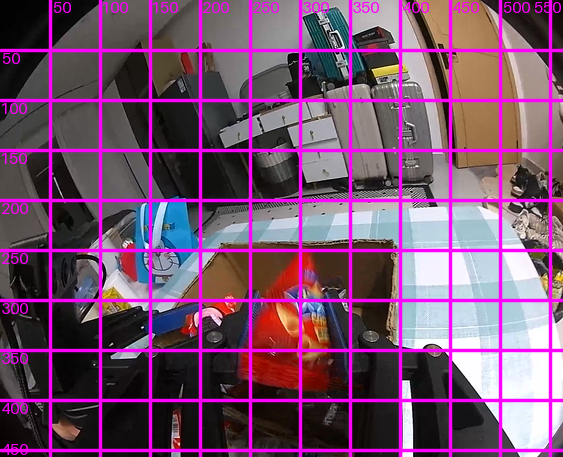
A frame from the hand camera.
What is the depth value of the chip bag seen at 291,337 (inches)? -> The range from the camera to the chip bag seen at 291,337 is 3.6 inches.
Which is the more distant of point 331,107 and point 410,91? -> Of point 331,107 and point 410,91, the one with the larger depth is point 331,107.
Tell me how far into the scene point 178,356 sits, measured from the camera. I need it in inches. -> Point 178,356 lies at roughly 2.8 inches from the camera.
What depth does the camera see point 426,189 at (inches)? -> The distance between the lens and point 426,189 is 51.1 inches.
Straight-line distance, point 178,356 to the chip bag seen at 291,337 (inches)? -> Point 178,356 and the chip bag seen at 291,337 sit about 2.0 inches from each other.
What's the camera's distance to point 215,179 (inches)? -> From the lens, point 215,179 is about 81.9 inches away.
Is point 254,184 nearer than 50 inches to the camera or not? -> nope
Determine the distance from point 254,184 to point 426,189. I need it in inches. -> As the crow flies, point 254,184 to point 426,189 is 63.7 inches.
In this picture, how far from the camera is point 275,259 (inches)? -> From the look of it, point 275,259 is 9.1 inches from the camera.
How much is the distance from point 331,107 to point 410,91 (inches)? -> The Euclidean distance from point 331,107 to point 410,91 measures 23.1 inches.
